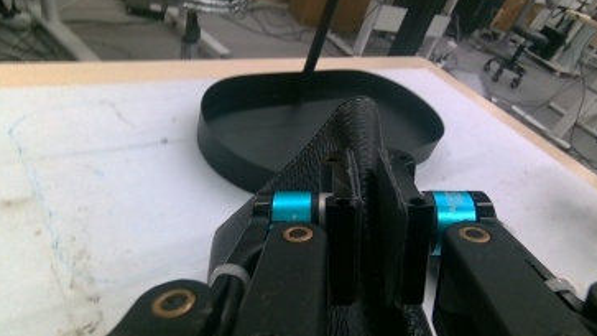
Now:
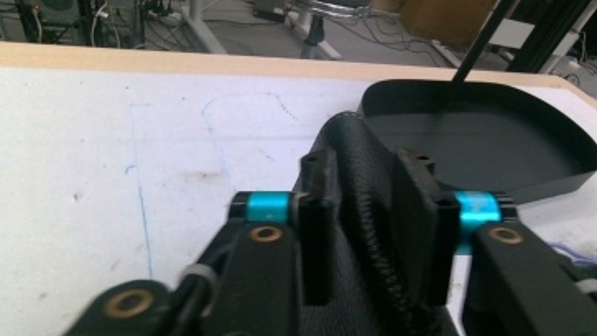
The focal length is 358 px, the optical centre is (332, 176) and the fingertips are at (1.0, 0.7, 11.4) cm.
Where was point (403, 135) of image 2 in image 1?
[258, 130]
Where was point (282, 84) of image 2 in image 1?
[119, 91]
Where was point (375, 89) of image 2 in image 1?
[219, 88]
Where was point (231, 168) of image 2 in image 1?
[46, 191]
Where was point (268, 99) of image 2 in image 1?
[101, 109]
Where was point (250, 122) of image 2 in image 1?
[76, 136]
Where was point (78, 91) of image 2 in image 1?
out of view
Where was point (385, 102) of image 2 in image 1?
[235, 99]
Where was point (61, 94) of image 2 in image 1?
out of view
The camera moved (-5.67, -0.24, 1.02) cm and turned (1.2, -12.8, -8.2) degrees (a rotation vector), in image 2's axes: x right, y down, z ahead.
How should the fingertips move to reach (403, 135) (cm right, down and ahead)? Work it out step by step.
Match in image 1: (258, 130)
Lens distortion: small
Corrected for the turn = (258, 130) rotated by (-1.2, 12.8, 8.2) degrees = (345, 134)
Disparity in x = 345 - 403 = -58 px
Pixels from centre = 345 - 332 = 13 px
Depth = (focal length * move right - pixels from centre * move ahead) / disparity = (358 * (-5.67) - 13 * 1.02) / (-58) = (-2029.86 - 13.26) / (-58) = -2043.12 / (-58) = 35.2 cm
Right of the camera = (x - centre x) * depth / focal length = (403 - 332) * 35.2 / 358 = 7.0 cm
Down from the camera = (y - centre y) * depth / focal length = (135 - 176) * 35.2 / 358 = -4.0 cm
From the fingertips = (right, down, depth) - fingertips = (7.0, -4.0, 35.2) - (1.0, 0.7, 11.4) = (6.0, -4.7, 23.8) cm
Between the fingers? no
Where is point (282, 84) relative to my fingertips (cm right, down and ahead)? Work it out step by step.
Match in image 1: (119, 91)
Lens distortion: small
Corrected for the turn = (119, 91) rotated by (-1.2, 12.8, 8.2) degrees = (228, 85)
Disparity in x = 228 - 282 = -54 px
Pixels from centre = 228 - 332 = -104 px
Depth = (focal length * move right - pixels from centre * move ahead) / disparity = (358 * (-5.67) - (-104) * 1.02) / (-54) = (-2029.86 - (-106.08)) / (-54) = -1923.78 / (-54) = 35.6 cm
Right of the camera = (x - centre x) * depth / focal length = (282 - 332) * 35.6 / 358 = -5.0 cm
Down from the camera = (y - centre y) * depth / focal length = (84 - 176) * 35.6 / 358 = -9.1 cm
From the fingertips = (right, down, depth) - fingertips = (-5.0, -9.1, 35.6) - (1.0, 0.7, 11.4) = (-6.0, -9.8, 24.2) cm
Between the fingers? no
